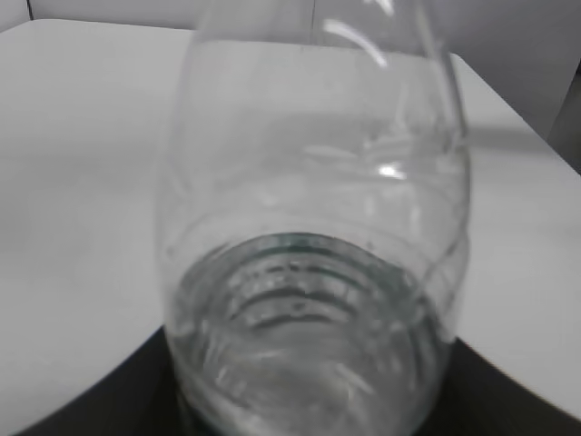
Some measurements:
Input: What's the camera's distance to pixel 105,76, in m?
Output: The z-distance from the camera to pixel 105,76 is 0.452 metres.
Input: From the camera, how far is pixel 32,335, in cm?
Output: Seen from the camera, pixel 32,335 lies at a depth of 18.8 centimetres.
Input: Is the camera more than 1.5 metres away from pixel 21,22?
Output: No
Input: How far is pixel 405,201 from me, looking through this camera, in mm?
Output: In camera coordinates, pixel 405,201 has a depth of 325 millimetres.
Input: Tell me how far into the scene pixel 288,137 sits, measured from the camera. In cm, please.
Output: The camera sees pixel 288,137 at a depth of 38.8 centimetres.
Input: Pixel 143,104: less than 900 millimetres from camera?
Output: Yes
